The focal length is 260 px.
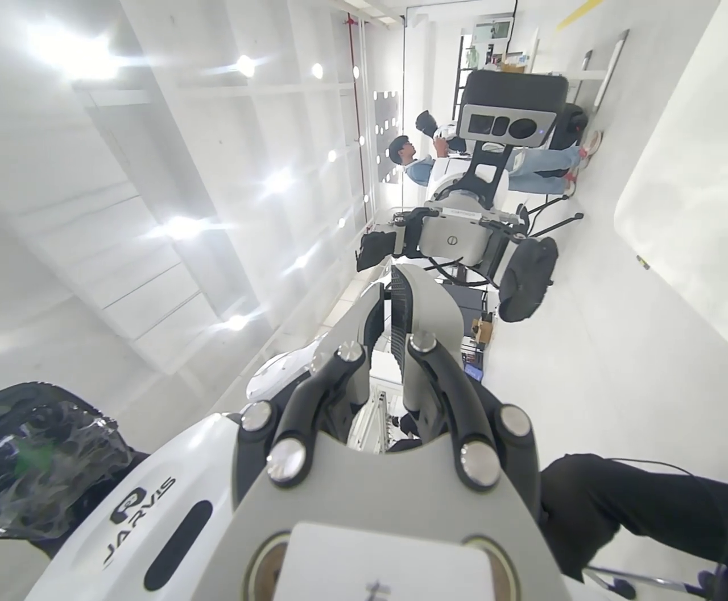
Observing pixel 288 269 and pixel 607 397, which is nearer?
pixel 607 397

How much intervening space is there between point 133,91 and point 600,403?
478.2 centimetres

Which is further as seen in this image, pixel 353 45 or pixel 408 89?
pixel 408 89

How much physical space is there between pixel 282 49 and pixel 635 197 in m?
5.36

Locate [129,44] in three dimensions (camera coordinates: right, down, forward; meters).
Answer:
(-2.562, -2.371, 2.514)

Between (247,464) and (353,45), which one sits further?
(353,45)

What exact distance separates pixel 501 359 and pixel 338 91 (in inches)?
229.57

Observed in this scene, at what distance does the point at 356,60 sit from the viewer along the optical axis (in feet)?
18.39

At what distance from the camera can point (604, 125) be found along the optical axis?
1.90 m

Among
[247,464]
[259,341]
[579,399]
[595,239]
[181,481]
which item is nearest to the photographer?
[247,464]

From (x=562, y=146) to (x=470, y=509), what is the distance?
2.95 meters

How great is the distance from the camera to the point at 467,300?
447.5 cm

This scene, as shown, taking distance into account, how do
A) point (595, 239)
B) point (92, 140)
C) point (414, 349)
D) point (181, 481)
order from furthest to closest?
point (92, 140), point (595, 239), point (181, 481), point (414, 349)

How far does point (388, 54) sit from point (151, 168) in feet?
18.53

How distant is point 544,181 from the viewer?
2.25m

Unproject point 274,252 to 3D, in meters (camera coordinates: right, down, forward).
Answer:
(-1.945, -0.490, 4.416)

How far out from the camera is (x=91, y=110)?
7.804ft

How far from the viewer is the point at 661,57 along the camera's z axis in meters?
1.40

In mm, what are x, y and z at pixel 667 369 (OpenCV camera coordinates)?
(1191, 372, 1072)

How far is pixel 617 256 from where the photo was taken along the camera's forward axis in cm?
152.4

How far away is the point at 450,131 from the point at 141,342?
424.1cm

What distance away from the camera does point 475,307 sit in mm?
4438

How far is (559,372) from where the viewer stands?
193.7 cm
